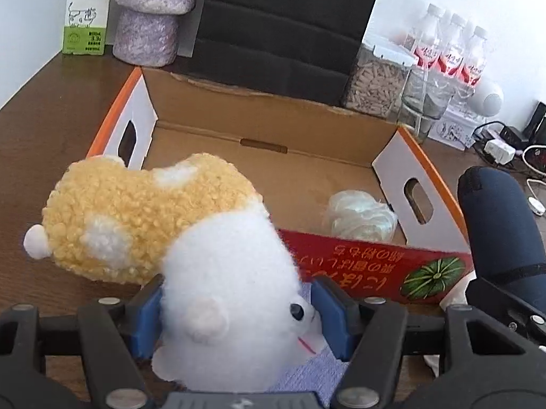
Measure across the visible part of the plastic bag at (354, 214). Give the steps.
Actual size ≈ 6.3 cm
Edge pixels: (326, 211), (396, 220)
Size in pixels = √((396 − 326)² + (220 − 211)²) = 71 px
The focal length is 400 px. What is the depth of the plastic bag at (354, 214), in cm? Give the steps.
Distance from the camera = focal length × actual size / size in pixels = 400 × 6.3 / 71 = 35.5 cm
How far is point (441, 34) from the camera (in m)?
0.653
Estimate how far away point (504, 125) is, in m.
0.771
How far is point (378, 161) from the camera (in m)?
0.495
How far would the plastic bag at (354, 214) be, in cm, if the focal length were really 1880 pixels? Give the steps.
Distance from the camera = focal length × actual size / size in pixels = 1880 × 6.3 / 71 = 166.8 cm
